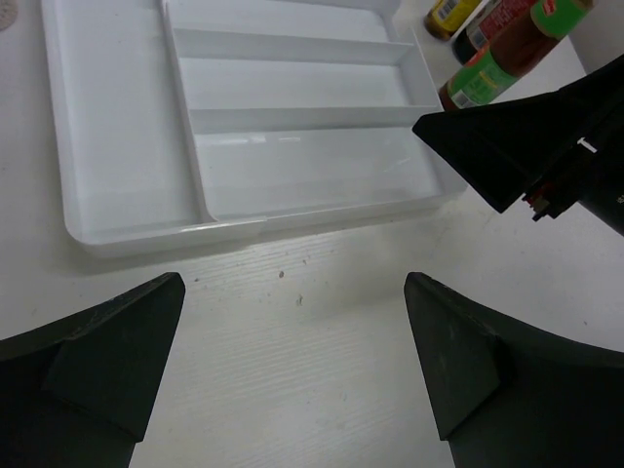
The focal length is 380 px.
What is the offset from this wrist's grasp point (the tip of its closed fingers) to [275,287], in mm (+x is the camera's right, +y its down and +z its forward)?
(-20, 24, 175)

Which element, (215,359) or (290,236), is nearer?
(215,359)

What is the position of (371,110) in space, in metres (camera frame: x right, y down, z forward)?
(0.068, -0.130, 0.383)

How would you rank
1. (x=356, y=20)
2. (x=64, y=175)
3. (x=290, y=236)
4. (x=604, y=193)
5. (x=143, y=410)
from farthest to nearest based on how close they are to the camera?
(x=356, y=20)
(x=290, y=236)
(x=64, y=175)
(x=604, y=193)
(x=143, y=410)

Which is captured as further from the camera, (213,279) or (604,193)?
(213,279)

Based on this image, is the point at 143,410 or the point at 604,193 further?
the point at 604,193

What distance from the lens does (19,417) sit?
0.222 feet

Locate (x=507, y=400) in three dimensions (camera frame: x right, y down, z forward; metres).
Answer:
(0.040, 0.032, 0.075)

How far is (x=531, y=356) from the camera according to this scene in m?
0.067

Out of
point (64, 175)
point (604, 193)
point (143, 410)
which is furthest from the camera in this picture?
point (64, 175)

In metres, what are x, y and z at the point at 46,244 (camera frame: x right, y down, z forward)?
(-0.189, 0.003, 0.276)

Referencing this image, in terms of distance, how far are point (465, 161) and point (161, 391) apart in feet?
0.848

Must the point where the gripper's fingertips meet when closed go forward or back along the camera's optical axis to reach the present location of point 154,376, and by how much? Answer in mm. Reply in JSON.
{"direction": "back", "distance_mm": 25}

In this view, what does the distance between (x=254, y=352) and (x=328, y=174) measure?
0.180m

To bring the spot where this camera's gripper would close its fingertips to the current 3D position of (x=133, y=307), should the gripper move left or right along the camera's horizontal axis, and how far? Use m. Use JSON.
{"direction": "left", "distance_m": 0.045}

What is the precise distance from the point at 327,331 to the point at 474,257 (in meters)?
0.190

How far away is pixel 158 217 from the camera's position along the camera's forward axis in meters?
0.306

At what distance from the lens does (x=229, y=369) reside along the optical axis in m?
0.293

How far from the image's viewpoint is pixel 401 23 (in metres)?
0.476

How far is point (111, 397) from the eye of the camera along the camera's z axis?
98 mm

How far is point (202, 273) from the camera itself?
307mm

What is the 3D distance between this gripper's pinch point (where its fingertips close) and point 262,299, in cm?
17.4

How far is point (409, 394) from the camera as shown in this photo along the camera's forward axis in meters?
0.337

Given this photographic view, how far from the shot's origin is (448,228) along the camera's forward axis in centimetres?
40.6

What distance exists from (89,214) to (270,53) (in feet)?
0.761

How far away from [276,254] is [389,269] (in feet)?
0.370

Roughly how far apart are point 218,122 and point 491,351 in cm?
30.9
